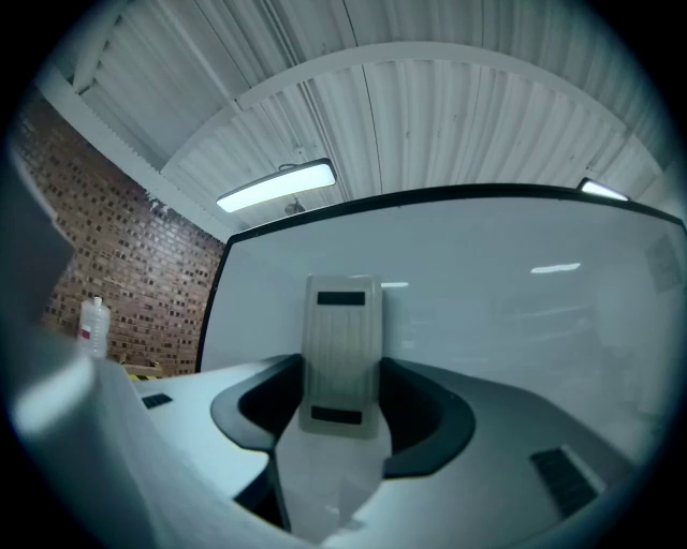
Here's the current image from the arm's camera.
- the eraser located at 340,353 camera distance: 9.3 centimeters.
- closer one (the spot at pixel 349,400, the spot at pixel 442,182): The spot at pixel 349,400.
- camera-to-spot at pixel 338,231 distance: 16.5 centimeters.
- the spot at pixel 266,214 range from camera: 216.7 centimeters.
- the spot at pixel 286,222 or the spot at pixel 433,163 in front: The spot at pixel 286,222.
- the spot at pixel 465,172 observed depth: 117.5 centimeters.
